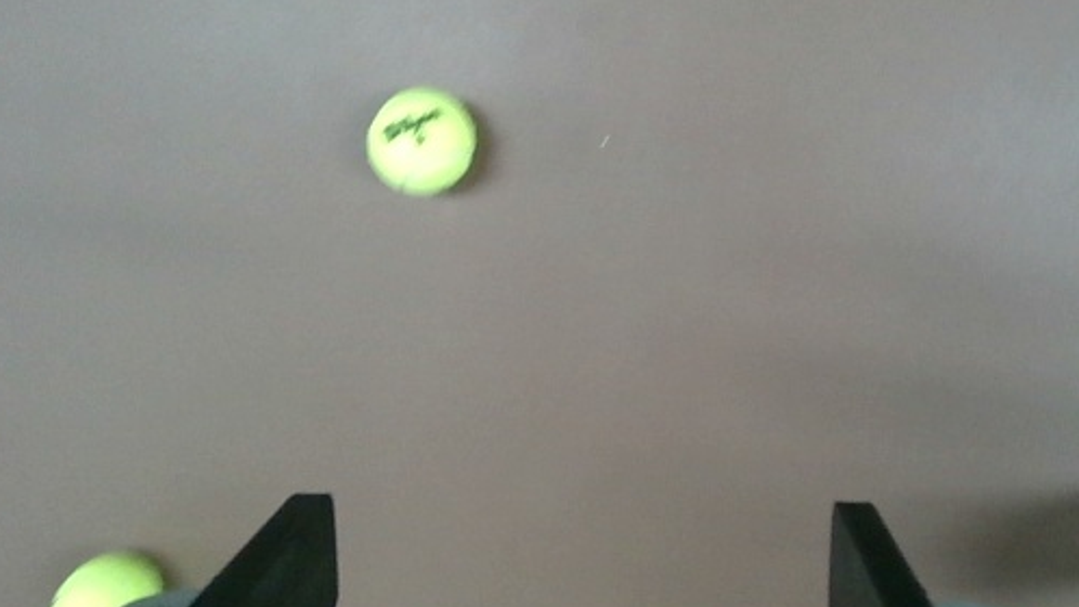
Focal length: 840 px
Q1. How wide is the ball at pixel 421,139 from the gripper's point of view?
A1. Approximately 2.6 in

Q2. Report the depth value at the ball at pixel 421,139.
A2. Approximately 21.2 in

